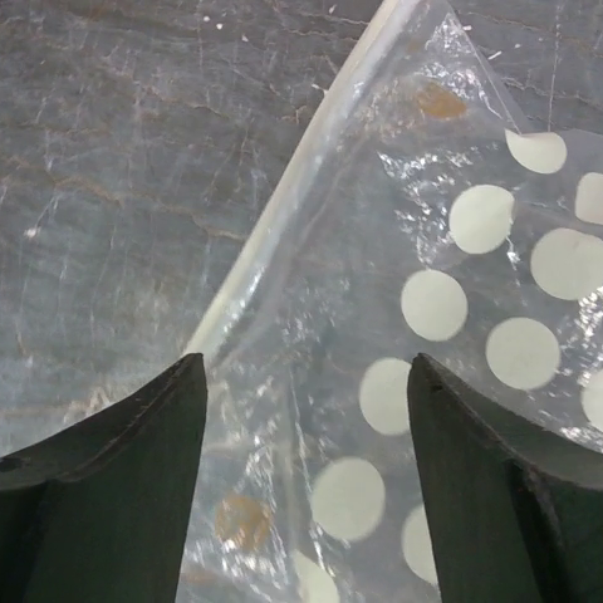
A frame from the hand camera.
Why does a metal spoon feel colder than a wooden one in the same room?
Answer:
Metal conducts heat away from your hand faster than wood does.
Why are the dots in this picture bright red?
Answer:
The dots aren't red; they are a pale cream colour.
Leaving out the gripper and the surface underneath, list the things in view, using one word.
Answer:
Pouch
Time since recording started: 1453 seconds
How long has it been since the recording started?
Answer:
It has been 1453 seconds since the recording started.
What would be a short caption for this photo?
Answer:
Clear dotted pouch beneath a gripper
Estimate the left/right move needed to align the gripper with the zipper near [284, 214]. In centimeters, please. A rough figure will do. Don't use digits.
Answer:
left: one centimetre
